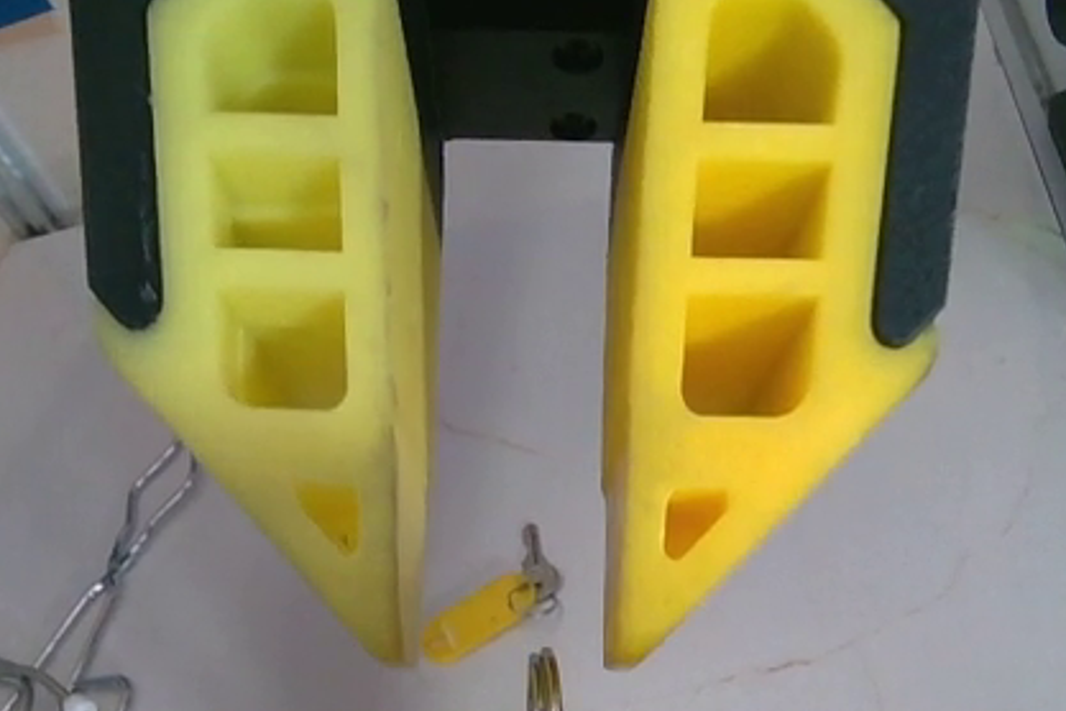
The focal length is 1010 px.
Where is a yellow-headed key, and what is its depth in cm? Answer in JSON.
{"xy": [479, 620], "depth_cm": 37.2}
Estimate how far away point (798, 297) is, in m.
0.082
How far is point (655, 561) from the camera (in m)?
0.086
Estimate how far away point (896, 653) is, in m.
0.310
